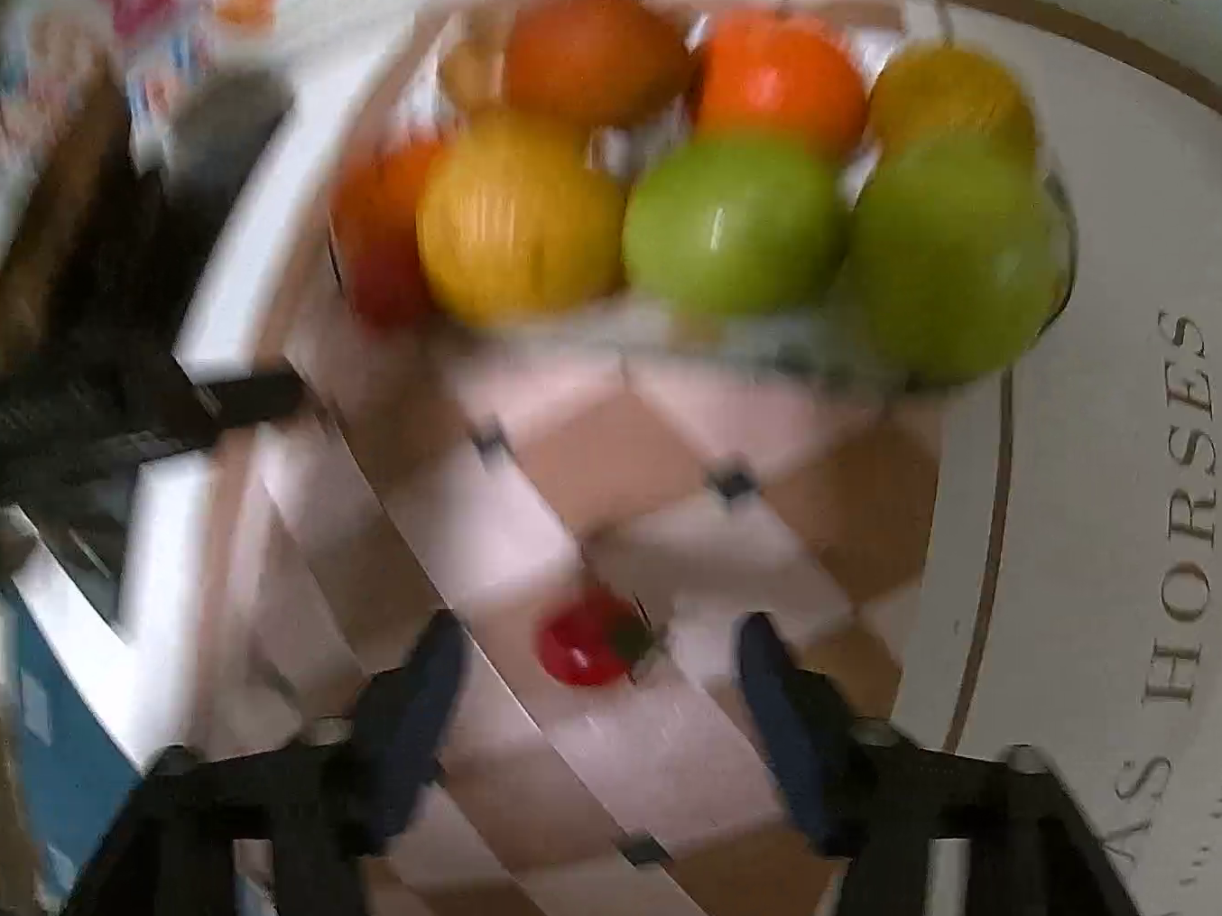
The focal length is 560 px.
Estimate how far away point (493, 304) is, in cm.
14.4
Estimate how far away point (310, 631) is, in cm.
20.7
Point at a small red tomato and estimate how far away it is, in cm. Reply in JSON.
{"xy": [589, 641], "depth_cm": 15.0}
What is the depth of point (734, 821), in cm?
14.4
